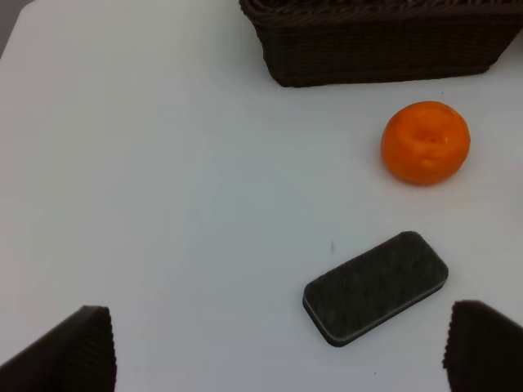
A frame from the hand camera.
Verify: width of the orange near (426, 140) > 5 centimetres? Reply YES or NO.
YES.
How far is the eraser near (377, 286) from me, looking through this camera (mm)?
About 379 millimetres.
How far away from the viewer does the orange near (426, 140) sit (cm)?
About 42.2 centimetres.
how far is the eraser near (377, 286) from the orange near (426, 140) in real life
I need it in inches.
About 5.3 inches.
